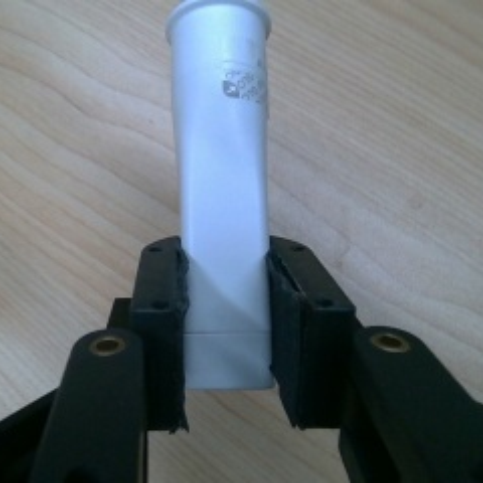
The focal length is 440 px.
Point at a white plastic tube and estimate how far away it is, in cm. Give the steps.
Pixel: (218, 29)
Edges: (181, 194), (264, 193)
Span in pixels = sqrt((264 - 181)**2 + (194 - 193)**2) = 83 px
Actual span ~ 1.9 cm
Distance = focal length * actual span / span in pixels = 440 * 1.9 / 83 = 10.1 cm
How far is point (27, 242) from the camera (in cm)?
15.3
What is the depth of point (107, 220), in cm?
15.5
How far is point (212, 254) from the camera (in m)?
0.096
